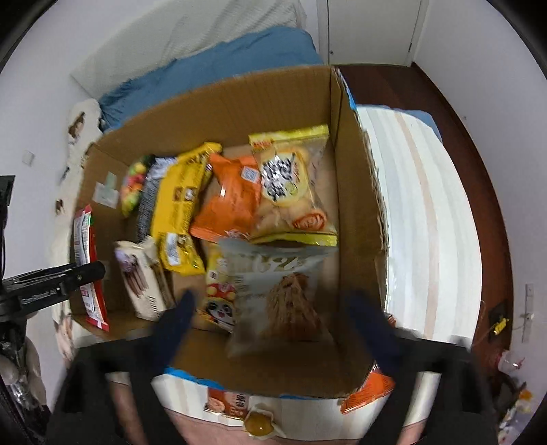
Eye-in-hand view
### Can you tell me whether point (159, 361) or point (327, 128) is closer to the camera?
Point (159, 361)

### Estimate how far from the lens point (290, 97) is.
Around 0.174 metres

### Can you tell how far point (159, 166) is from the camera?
Around 0.249 metres

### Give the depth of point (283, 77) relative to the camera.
Around 0.151 metres

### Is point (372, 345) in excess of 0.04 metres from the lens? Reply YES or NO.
YES

